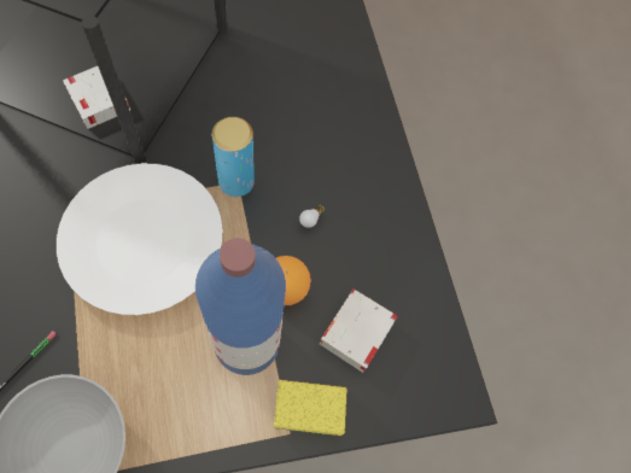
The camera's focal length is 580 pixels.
[request] From this vantage point, how far off is the box at pixel x=91, y=97? Reply in plain English.
[reply] The distance between the lens and the box at pixel x=91, y=97 is 86.3 cm.
[request] depth of the bottle at pixel x=243, y=304
Reply in plain English.
[reply] The z-distance from the camera to the bottle at pixel x=243, y=304 is 51.5 cm.
[request] Give me the direct distance from the bottle at pixel x=243, y=304 to the box at pixel x=91, y=97. Reply in plain English.
[reply] A string stretched from the bottle at pixel x=243, y=304 to the box at pixel x=91, y=97 would measure 52.5 cm.
[request] The spot at x=59, y=27 — depth? Reply in plain English.
[reply] The spot at x=59, y=27 appears at a camera distance of 94.8 cm.
